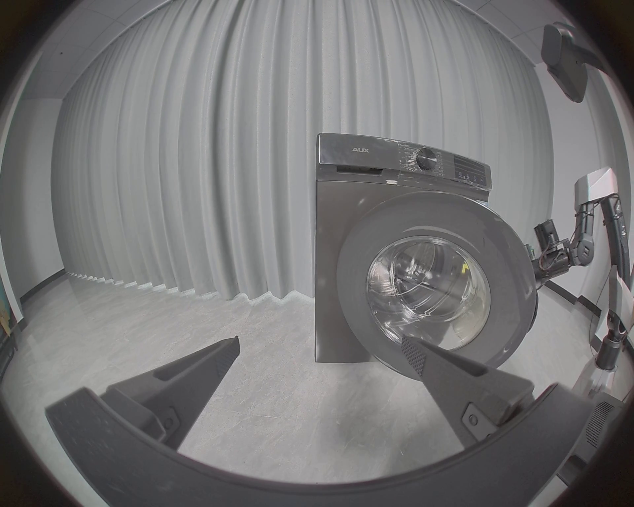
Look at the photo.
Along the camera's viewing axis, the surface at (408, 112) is 74 cm out.
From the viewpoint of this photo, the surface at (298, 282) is 113 cm away.
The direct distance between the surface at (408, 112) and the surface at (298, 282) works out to 126 cm.
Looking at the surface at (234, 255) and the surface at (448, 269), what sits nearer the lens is the surface at (448, 269).
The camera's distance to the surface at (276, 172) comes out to 88 cm.
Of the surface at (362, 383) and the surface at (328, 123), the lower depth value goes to the surface at (362, 383).
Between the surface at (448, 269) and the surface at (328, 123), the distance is 92 cm.
